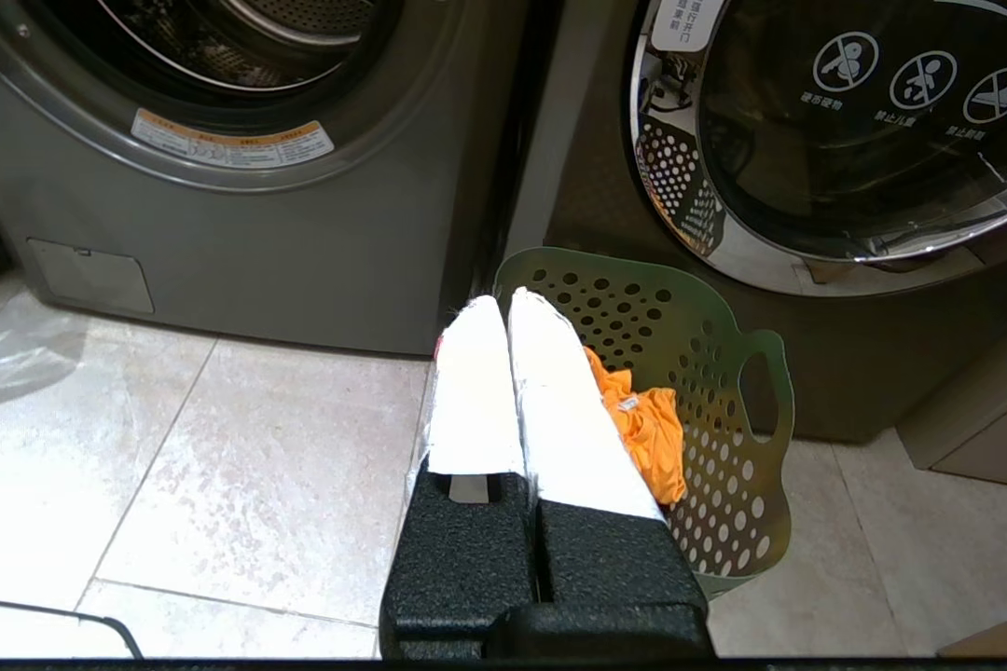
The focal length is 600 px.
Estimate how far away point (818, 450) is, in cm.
96.9
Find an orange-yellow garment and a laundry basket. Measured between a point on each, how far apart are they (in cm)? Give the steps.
Orange-yellow garment: at (641, 413), depth ≈ 72.9 cm
Laundry basket: at (650, 315), depth ≈ 76.9 cm
Gap across the image ≈ 12.2 cm
Depth gap = 76.9 - 72.9 = 4.0 cm
Distance = sqrt(gap across the image^2 + depth gap^2) = sqrt(12.2^2 + 4.0^2) = 12.8 cm
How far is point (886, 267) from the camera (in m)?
0.69
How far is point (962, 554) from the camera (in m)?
0.87
